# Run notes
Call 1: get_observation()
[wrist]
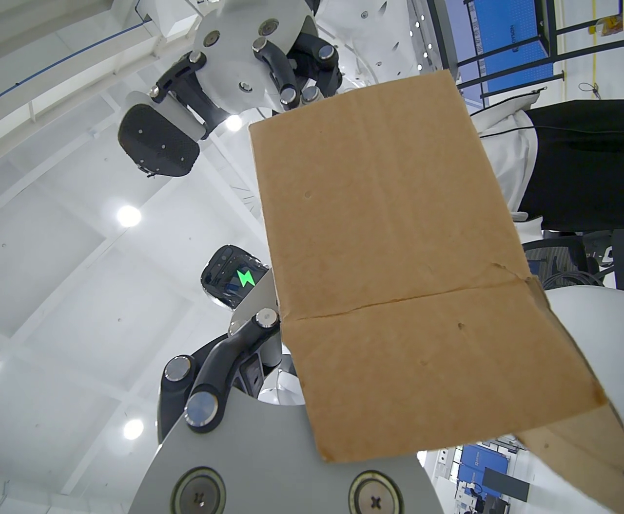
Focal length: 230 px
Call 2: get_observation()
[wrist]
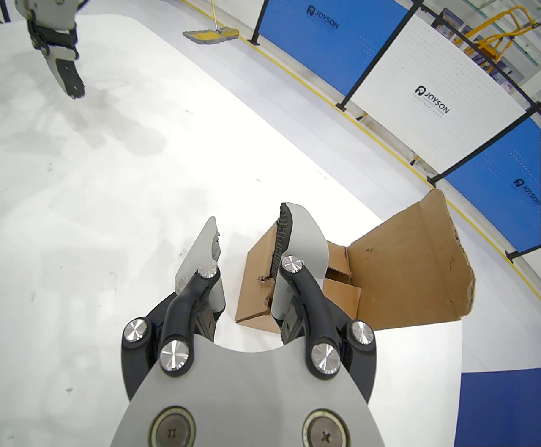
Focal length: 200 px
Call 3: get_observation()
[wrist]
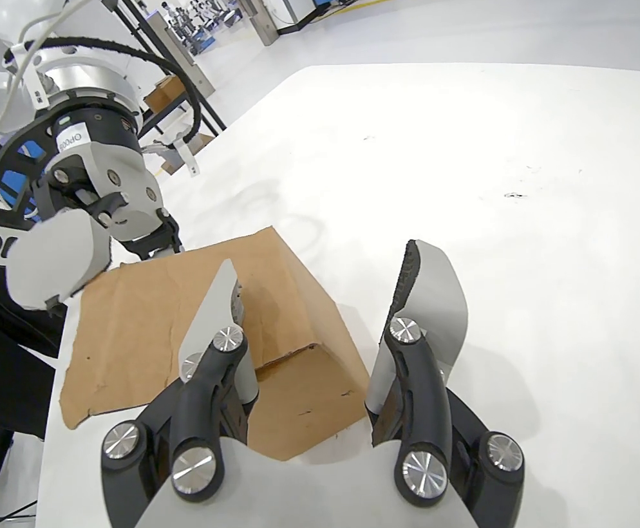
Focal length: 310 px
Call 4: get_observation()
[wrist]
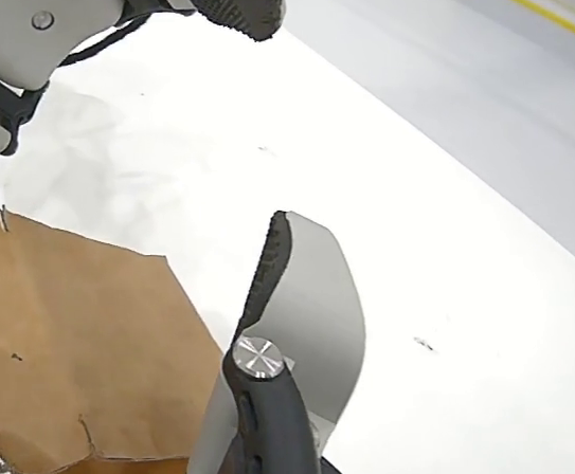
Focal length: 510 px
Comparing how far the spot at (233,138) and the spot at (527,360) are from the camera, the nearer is the spot at (527,360).
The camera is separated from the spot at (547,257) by 0.40 m.
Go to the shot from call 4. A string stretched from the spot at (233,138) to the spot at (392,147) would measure 0.13 m.
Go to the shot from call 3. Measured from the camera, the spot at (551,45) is 1.31 m away.
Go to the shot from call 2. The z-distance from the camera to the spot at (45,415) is 0.13 m.
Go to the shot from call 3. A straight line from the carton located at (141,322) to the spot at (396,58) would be 2.28 m long.
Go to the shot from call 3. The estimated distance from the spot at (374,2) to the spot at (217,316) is 3.89 m.
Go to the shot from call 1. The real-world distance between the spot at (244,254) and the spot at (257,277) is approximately 0.07 m.
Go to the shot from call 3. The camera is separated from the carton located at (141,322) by 0.13 m.
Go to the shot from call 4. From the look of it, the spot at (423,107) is 1.83 m from the camera.
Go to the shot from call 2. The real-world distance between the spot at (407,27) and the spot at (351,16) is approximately 0.56 m.
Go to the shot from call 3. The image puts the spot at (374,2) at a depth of 2.94 m.
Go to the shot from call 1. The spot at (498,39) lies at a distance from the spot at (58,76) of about 5.60 m.
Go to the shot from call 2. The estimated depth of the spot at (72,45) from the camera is 0.20 m.
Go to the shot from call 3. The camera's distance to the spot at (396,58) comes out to 1.91 m.
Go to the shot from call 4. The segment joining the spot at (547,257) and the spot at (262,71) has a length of 0.26 m.
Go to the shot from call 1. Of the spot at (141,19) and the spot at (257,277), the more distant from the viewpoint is the spot at (141,19).
